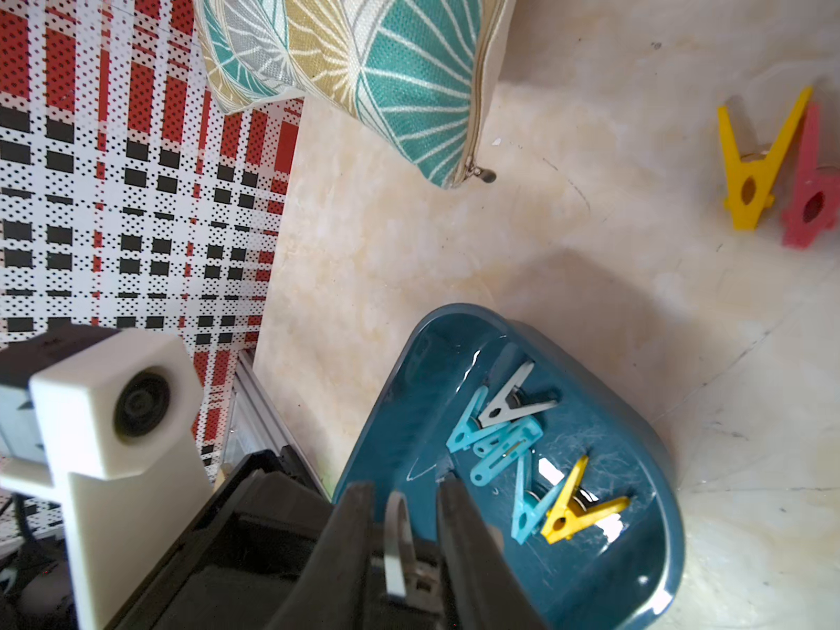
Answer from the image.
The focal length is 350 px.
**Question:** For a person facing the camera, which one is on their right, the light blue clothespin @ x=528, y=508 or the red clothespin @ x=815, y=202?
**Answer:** the light blue clothespin

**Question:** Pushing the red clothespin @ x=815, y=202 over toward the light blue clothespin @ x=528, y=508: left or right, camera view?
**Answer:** left

